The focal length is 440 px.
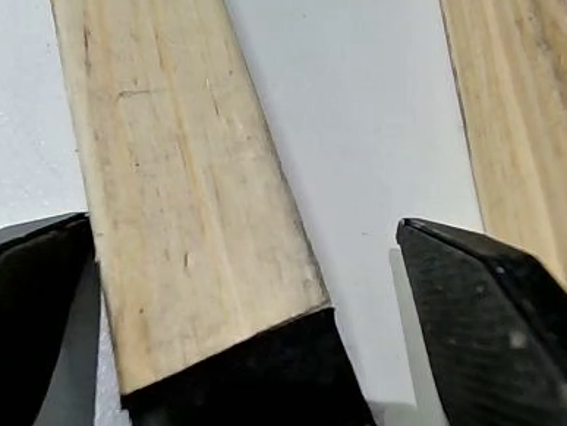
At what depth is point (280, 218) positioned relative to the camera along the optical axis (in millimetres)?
86

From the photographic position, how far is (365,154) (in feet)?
0.402

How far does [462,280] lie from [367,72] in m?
0.078

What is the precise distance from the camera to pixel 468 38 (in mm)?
135

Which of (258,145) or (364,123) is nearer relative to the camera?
(258,145)

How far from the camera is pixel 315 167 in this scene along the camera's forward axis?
0.383ft

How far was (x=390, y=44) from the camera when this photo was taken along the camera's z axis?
0.140 m

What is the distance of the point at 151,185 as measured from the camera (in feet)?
0.274

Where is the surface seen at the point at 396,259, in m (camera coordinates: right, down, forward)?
(0.028, 0.012, 0.113)

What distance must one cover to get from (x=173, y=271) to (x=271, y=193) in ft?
0.081

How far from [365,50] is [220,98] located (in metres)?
0.061

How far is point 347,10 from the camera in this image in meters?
0.141

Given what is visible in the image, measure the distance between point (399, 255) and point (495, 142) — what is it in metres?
0.041

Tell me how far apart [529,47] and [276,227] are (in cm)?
8.3

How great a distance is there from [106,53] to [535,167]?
102 millimetres

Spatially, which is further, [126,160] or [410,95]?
[410,95]

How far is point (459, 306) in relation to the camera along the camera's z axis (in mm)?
78

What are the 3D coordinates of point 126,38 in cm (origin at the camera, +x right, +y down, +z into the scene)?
(-3.5, -3.9, 9.8)

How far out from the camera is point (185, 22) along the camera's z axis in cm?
10.4

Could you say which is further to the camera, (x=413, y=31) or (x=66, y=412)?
(x=413, y=31)

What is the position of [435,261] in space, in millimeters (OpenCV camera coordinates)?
(29, 9, 87)
